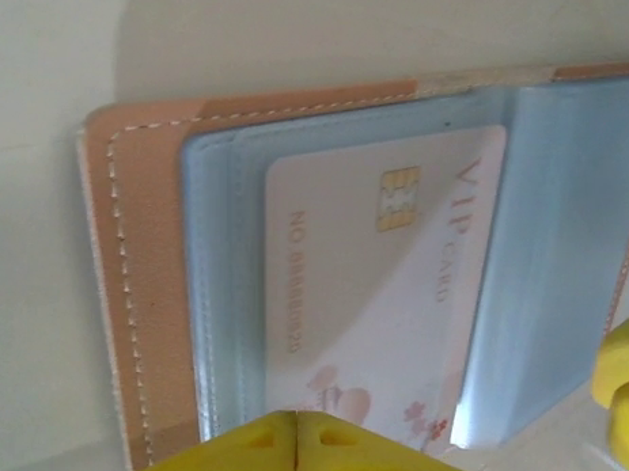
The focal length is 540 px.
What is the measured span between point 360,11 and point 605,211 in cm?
9.4

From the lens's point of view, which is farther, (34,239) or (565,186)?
(565,186)

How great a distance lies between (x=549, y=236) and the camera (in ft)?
0.435

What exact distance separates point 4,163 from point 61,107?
10mm

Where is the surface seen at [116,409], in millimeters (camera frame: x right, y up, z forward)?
(-34, -30, 90)

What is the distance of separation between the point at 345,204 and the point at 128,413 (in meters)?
0.051

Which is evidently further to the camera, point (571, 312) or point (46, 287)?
point (571, 312)

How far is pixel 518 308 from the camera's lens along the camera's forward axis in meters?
0.135

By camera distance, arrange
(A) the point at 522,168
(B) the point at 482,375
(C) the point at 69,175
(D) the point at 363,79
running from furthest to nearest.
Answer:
(B) the point at 482,375 → (A) the point at 522,168 → (D) the point at 363,79 → (C) the point at 69,175

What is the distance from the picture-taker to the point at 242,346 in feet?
0.297

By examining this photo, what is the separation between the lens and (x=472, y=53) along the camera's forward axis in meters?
0.110

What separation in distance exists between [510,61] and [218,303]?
0.082 metres

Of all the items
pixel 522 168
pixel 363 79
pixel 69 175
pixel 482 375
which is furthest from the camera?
pixel 482 375

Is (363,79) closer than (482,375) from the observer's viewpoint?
Yes

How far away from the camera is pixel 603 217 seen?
0.147 meters

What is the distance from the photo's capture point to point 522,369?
0.147 metres

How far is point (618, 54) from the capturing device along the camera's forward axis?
0.461 ft

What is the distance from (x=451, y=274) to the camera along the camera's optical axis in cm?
11.4

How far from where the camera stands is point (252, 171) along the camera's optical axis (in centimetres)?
8.0

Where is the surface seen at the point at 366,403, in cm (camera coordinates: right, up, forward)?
(1.1, -3.6, 11.4)

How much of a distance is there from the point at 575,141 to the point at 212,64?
0.293 ft

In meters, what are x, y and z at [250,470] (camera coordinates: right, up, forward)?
(-0.009, -0.031, 0.070)

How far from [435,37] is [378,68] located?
1.5cm
